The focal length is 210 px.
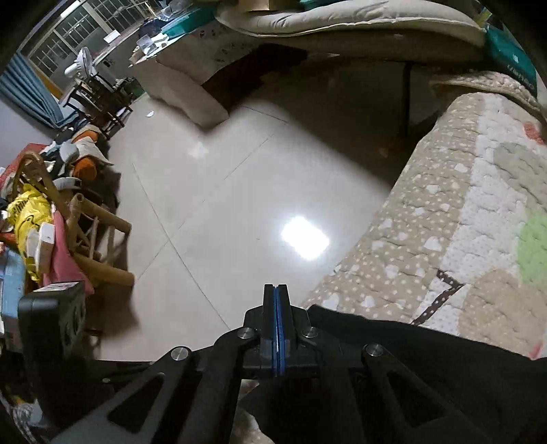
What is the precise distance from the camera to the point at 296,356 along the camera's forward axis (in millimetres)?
69

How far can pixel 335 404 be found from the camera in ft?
0.138

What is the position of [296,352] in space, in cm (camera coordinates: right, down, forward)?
(1.0, 4.5, 7.1)

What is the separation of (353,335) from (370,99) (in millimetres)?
791

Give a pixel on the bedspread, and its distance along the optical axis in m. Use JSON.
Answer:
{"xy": [444, 212], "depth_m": 0.128}

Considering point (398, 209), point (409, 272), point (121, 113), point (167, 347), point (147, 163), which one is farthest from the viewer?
point (121, 113)

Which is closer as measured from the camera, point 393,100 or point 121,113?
point 393,100

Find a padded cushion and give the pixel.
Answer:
(342, 20)

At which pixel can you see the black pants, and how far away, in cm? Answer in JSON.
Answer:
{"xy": [427, 345], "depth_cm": 8.8}

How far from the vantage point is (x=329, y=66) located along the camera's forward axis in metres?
0.727

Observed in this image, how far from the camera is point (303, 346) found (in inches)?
2.92

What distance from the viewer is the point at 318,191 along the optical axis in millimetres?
541

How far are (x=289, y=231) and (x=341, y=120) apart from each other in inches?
16.53

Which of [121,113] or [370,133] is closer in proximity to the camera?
[370,133]

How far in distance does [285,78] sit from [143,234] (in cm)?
90.9

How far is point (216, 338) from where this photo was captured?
0.486 m

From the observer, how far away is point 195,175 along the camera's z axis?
28.64 inches

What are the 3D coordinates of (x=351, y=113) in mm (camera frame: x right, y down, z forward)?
(275, -414, 592)

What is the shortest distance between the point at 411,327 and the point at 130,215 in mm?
1024

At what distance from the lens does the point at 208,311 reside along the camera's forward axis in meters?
0.521
